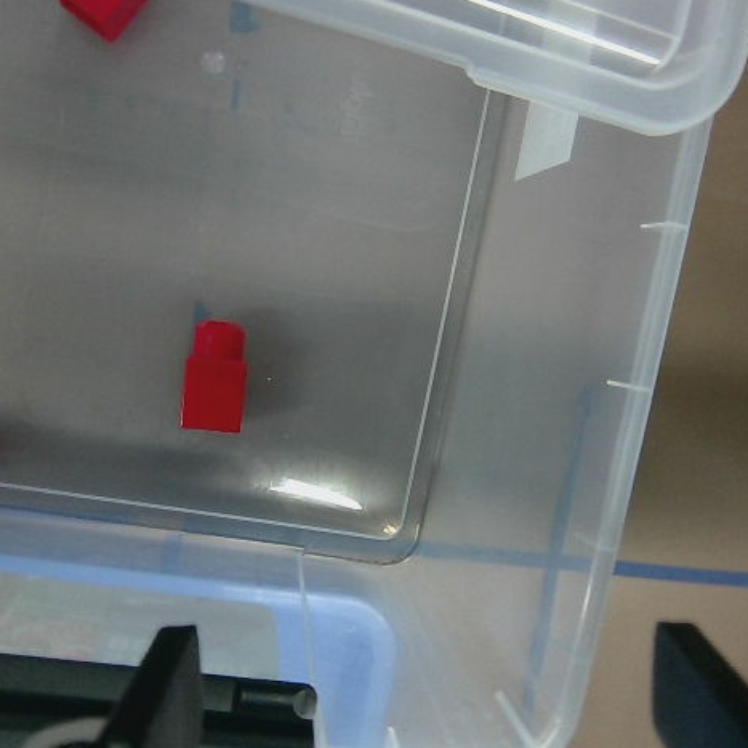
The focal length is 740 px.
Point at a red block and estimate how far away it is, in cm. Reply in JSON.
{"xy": [217, 370], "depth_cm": 38.2}
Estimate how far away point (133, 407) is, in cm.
41.0
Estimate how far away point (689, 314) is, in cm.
46.9
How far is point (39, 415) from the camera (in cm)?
40.1
